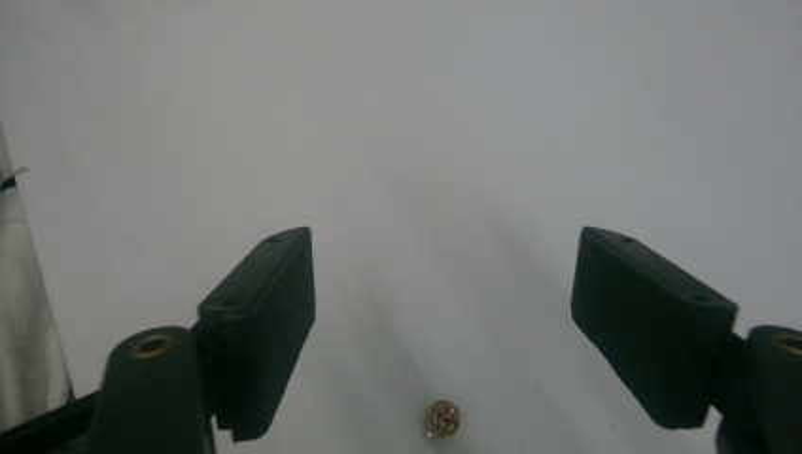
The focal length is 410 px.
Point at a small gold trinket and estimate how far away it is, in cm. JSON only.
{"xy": [439, 419], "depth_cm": 15.2}
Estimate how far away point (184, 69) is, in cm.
23.0
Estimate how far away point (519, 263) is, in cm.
18.6
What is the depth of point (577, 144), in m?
0.222
